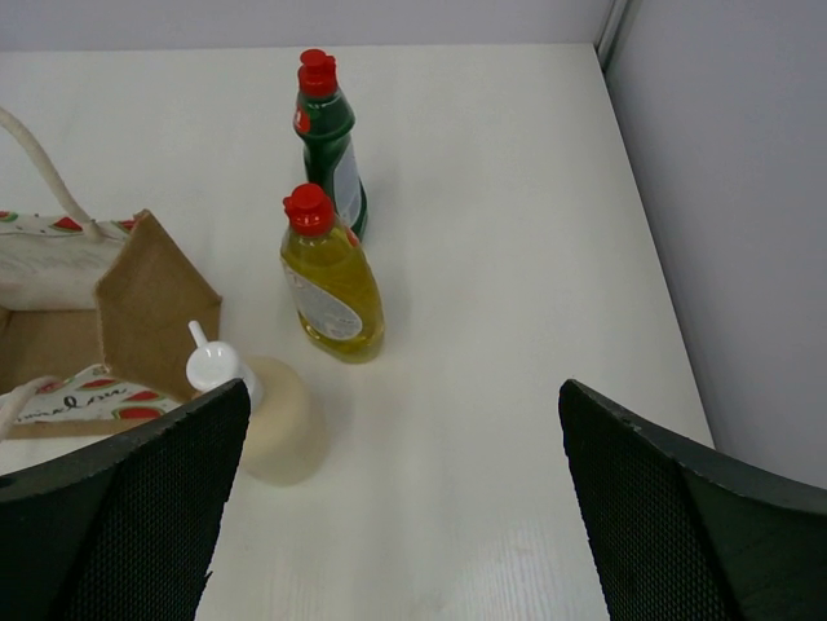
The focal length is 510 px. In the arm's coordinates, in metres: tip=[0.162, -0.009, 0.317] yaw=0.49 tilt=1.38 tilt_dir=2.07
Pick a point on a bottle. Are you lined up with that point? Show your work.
Bottle: pixel (328, 272)
Going straight down, the gripper lands at: (406, 521)
Offset right in the picture ≈ -0.056 m
Offset up in the picture ≈ 0.148 m
Picture right, in the arm's axes = (cos(yaw), sin(yaw)) = (cos(0.49), sin(0.49)) = (0.882, 0.471)
Picture up, in the arm's axes = (-sin(yaw), cos(yaw)) = (-0.471, 0.882)
Move = offset right * picture right + offset up * picture up = -0.056 * (0.882, 0.471) + 0.148 * (-0.471, 0.882) = (-0.119, 0.104) m
Target = tip + move = (0.162, -0.009) + (-0.119, 0.104) = (0.043, 0.095) m
Distance to move = sqrt((-0.119)^2 + 0.104^2) = 0.158 m
Lined up (within 0.02 m)? 0.158 >= 0.02, so no
